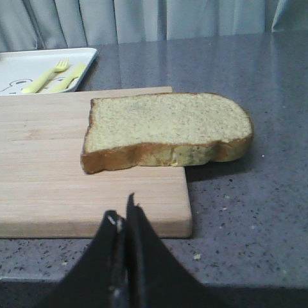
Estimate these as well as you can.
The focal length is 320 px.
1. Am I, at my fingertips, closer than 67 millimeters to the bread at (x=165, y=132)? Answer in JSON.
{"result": false}
